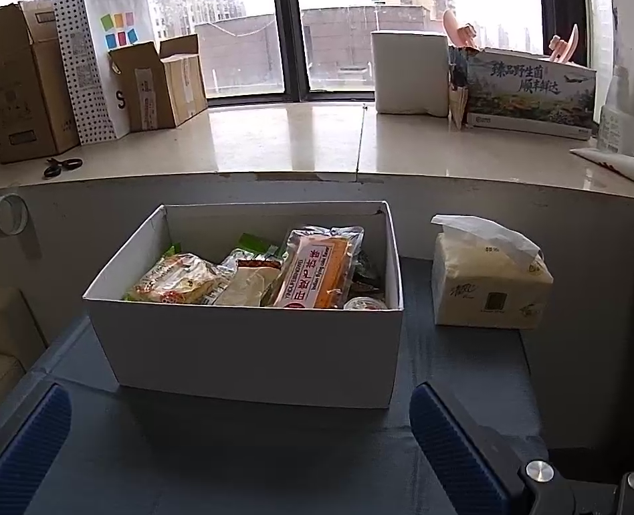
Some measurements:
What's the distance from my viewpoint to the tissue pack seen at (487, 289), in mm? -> 435 mm.
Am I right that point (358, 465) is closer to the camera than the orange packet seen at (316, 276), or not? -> Yes.
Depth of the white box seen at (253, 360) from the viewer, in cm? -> 35.2 cm.
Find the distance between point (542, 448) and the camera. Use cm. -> 32.0 cm.
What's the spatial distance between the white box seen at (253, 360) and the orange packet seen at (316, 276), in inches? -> 4.2 in.
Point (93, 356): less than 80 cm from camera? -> Yes.
